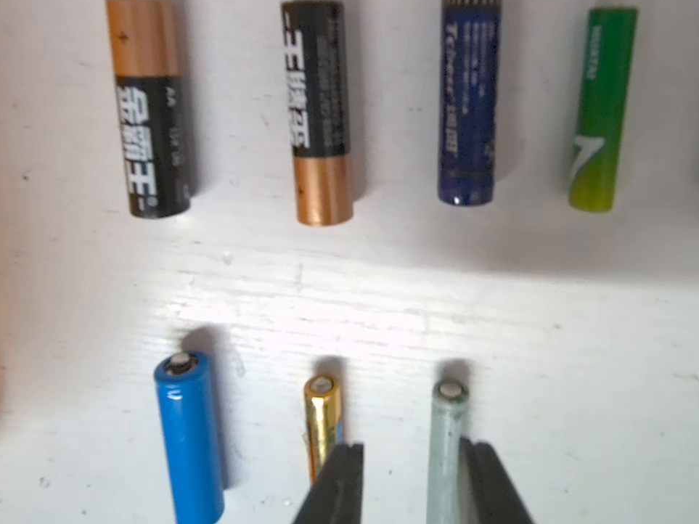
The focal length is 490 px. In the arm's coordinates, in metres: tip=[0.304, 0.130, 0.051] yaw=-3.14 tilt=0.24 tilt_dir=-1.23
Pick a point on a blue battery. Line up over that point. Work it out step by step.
Blue battery: at (183, 373)
Where the gripper would land: (416, 350)
Offset right in the picture: about -0.063 m
Offset up in the picture: about -0.005 m
Picture right, in the arm's axes = (cos(yaw), sin(yaw)) = (cos(-3.14), sin(-3.14)) = (-1.000, -0.002)
Picture up, in the arm's axes = (-sin(yaw), cos(yaw)) = (0.002, -1.000)
Move = offset right * picture right + offset up * picture up = -0.063 * (-1.000, -0.002) + (-0.005) * (0.002, -1.000) = (0.063, 0.005) m
Target = tip + move = (0.304, 0.130) + (0.063, 0.005) = (0.367, 0.135) m
Distance to move = sqrt(0.063^2 + 0.005^2) = 0.063 m
Lined up to begin with (within 0.02 m)? 0.063 >= 0.02, so no
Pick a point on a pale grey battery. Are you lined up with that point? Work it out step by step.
Pale grey battery: at (449, 395)
Where the gripper would land: (416, 350)
Offset right in the picture: about 0.009 m
Offset up in the picture: about -0.010 m
Picture right, in the arm's axes = (cos(yaw), sin(yaw)) = (cos(-3.14), sin(-3.14)) = (-1.000, -0.002)
Picture up, in the arm's axes = (-sin(yaw), cos(yaw)) = (0.002, -1.000)
Move = offset right * picture right + offset up * picture up = 0.009 * (-1.000, -0.002) + (-0.010) * (0.002, -1.000) = (-0.009, 0.010) m
Target = tip + move = (0.304, 0.130) + (-0.009, 0.010) = (0.295, 0.140) m
Distance to move = sqrt((-0.009)^2 + 0.010^2) = 0.013 m
Lined up (within 0.02 m)? 0.013 < 0.02, so yes
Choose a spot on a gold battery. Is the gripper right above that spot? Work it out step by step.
Gold battery: at (324, 391)
Where the gripper would land: (416, 350)
Offset right in the picture: about -0.024 m
Offset up in the picture: about -0.009 m
Picture right, in the arm's axes = (cos(yaw), sin(yaw)) = (cos(-3.14), sin(-3.14)) = (-1.000, -0.002)
Picture up, in the arm's axes = (-sin(yaw), cos(yaw)) = (0.002, -1.000)
Move = offset right * picture right + offset up * picture up = -0.024 * (-1.000, -0.002) + (-0.009) * (0.002, -1.000) = (0.024, 0.009) m
Target = tip + move = (0.304, 0.130) + (0.024, 0.009) = (0.328, 0.139) m
Distance to move = sqrt(0.024^2 + 0.009^2) = 0.026 m
Lined up (within 0.02 m)? 0.026 >= 0.02, so no
